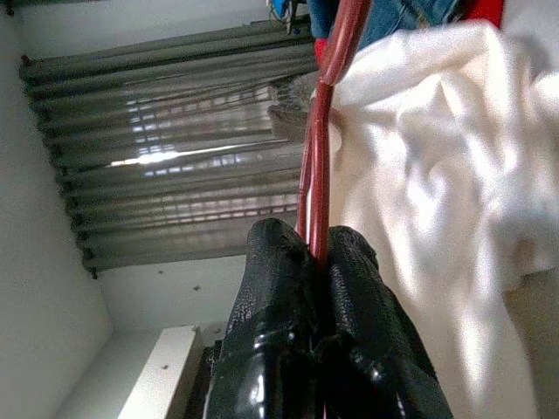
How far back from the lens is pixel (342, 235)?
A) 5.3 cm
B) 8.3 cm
B
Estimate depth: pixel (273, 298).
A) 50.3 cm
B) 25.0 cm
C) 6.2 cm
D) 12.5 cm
C
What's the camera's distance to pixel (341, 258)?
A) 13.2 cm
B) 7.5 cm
B
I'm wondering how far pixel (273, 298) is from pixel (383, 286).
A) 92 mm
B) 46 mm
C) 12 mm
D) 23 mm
D
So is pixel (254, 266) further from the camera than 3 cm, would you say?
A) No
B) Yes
B
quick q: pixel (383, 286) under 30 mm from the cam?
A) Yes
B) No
B
